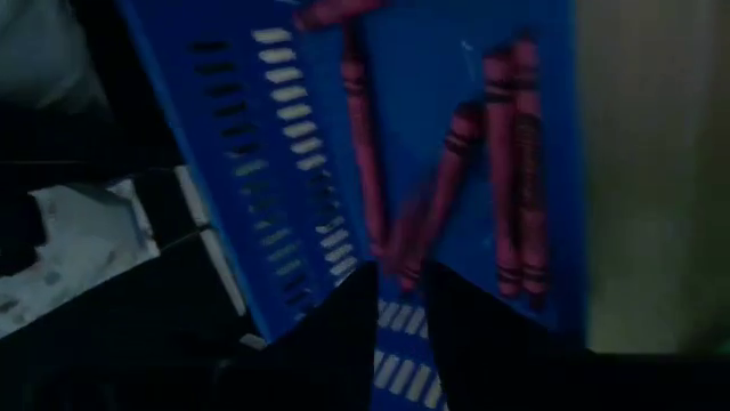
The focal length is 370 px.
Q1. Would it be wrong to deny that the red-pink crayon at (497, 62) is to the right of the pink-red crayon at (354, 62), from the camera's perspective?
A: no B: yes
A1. B

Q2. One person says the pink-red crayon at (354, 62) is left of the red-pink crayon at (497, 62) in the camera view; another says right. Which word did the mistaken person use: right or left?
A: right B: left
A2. A

